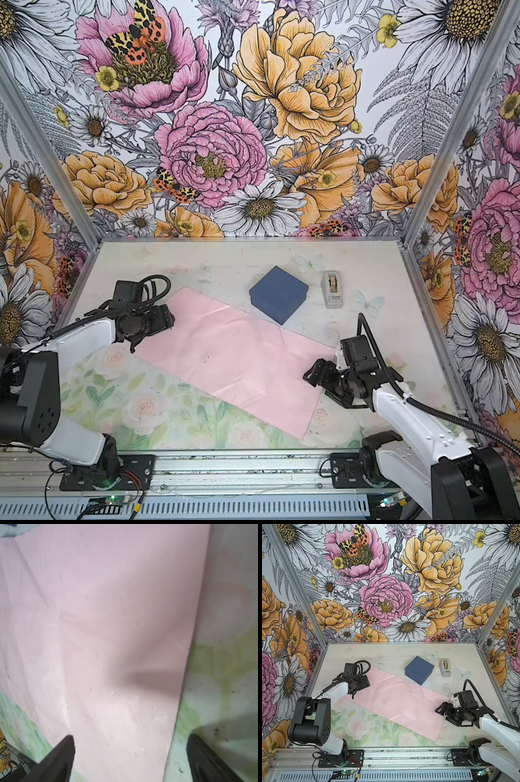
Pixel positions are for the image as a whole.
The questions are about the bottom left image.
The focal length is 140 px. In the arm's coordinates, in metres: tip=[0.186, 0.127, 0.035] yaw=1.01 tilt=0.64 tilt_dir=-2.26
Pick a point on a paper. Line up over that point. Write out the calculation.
Paper: at (95, 624)
Where the gripper would land: (148, 718)
Offset right in the picture ≈ -0.047 m
Offset up in the picture ≈ 0.064 m
Picture right, in the arm's axes = (cos(yaw), sin(yaw)) = (cos(1.01), sin(1.01)) = (0.532, 0.847)
Picture up, in the arm's axes = (-sin(yaw), cos(yaw)) = (-0.847, 0.532)
Move = offset right × picture right + offset up × picture up = -0.047 × (0.532, 0.847) + 0.064 × (-0.847, 0.532) = (-0.079, -0.006) m
Target = tip + move = (0.186, 0.127) + (-0.079, -0.006) = (0.107, 0.121) m
Distance to move = √((-0.079)² + (-0.006)²) = 0.079 m
Lined up before the move (within 0.02 m)? 0.079 ≥ 0.02, so no
